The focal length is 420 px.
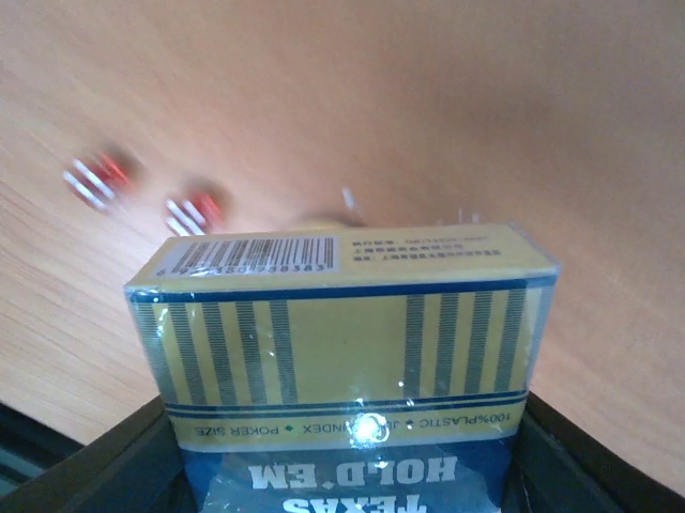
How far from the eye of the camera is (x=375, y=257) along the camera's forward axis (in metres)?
0.068

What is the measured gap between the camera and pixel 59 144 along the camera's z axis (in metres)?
0.185

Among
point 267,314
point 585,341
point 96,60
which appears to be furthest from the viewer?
point 585,341

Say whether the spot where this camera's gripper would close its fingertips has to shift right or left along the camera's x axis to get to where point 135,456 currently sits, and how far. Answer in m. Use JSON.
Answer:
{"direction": "left", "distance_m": 0.033}

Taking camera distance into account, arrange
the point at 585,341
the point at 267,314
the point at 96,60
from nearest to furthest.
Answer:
the point at 267,314 < the point at 96,60 < the point at 585,341

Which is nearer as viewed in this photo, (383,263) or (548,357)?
(383,263)

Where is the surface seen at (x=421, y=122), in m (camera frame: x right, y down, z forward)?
(0.033, -0.056, 0.175)

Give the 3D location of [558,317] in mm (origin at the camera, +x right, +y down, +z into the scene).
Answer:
(100, 29, 193)

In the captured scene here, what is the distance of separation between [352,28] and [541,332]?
0.146 metres

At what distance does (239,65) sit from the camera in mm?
173

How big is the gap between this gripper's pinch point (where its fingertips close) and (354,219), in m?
0.104

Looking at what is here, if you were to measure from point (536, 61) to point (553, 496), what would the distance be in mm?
160

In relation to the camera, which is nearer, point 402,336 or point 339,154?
point 402,336

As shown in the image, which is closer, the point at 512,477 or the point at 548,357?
the point at 512,477

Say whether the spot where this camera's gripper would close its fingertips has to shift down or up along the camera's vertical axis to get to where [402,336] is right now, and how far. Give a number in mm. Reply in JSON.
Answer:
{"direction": "up", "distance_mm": 21}

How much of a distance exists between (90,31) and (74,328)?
0.454 feet

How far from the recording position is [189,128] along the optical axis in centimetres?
18.1

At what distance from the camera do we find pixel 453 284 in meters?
0.063

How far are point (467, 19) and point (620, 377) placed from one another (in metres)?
0.177

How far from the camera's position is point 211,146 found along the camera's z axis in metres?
0.182

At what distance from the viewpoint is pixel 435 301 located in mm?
64

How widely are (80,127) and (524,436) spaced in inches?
8.03

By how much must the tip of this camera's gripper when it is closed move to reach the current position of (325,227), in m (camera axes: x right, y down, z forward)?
(-0.009, -0.047, 0.093)

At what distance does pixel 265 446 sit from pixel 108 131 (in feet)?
0.543

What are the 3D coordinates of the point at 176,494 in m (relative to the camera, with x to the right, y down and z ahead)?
(-0.032, 0.045, 0.079)

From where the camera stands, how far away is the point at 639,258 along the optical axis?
0.184 meters

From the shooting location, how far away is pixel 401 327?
6.5 centimetres
